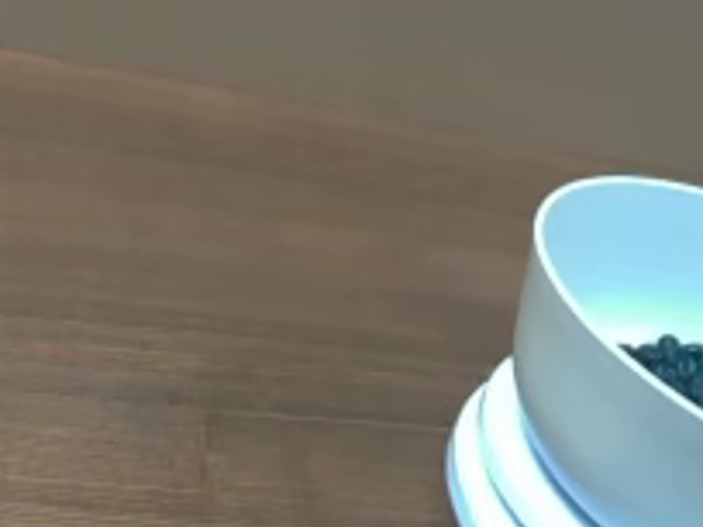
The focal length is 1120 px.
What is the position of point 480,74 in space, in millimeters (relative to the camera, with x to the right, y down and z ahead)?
(73, -110, 648)

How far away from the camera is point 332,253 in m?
0.506

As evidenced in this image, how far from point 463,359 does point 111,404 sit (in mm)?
154

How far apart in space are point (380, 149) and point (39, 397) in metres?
0.294

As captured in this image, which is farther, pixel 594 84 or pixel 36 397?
pixel 594 84

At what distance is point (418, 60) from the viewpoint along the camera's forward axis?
2.091 ft

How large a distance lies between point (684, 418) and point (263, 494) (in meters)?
0.141

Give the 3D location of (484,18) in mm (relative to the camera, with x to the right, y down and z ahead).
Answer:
(73, -138, 630)

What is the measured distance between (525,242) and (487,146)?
0.358 ft

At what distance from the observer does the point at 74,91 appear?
0.569 metres

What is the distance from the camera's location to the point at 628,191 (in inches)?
15.61

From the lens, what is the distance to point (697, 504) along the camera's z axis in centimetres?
29.4

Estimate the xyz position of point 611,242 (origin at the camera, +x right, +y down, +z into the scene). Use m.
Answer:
(0.091, -0.008, 0.401)

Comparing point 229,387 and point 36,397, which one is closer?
point 36,397

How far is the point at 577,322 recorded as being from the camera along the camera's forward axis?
12.05 inches

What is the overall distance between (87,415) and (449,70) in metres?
0.349

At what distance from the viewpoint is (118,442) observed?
0.364 metres

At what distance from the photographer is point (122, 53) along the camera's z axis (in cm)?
60.4

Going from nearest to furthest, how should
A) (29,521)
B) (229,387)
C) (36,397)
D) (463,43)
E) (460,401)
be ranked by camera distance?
(29,521)
(36,397)
(229,387)
(460,401)
(463,43)

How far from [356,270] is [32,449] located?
191 millimetres

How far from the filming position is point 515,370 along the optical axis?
35.5 cm

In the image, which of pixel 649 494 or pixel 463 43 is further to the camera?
pixel 463 43

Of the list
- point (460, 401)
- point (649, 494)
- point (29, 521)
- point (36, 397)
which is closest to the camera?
point (649, 494)
